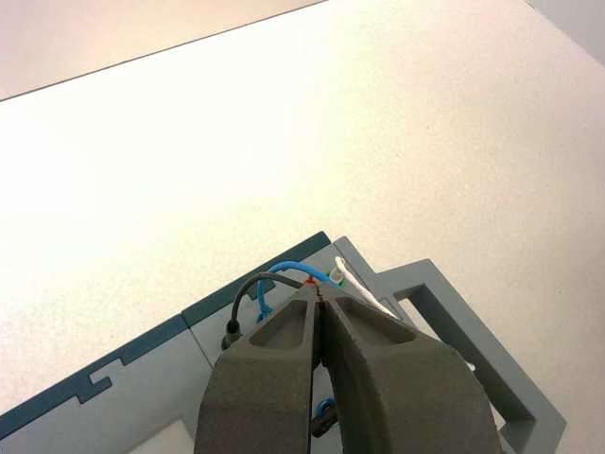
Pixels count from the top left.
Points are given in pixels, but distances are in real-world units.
<question>Please give distance of pixel (466,225) from pixel (122,130).</question>
<answer>It comes to 33.6 centimeters.</answer>
<question>If I drew a straight line from pixel (419,214) to pixel (43,45), how long would it be?</question>
<answer>39.4 centimeters</answer>
<question>How far from the camera would you say pixel (466,225) is?</question>
<answer>It's roughly 38.7 centimeters from the lens.</answer>
<question>is pixel (122,130) further away than 70 centimeters from cam</question>
<answer>No.</answer>
<question>What's the depth to pixel (419,214)?</question>
<answer>It's about 38.5 centimeters away.</answer>
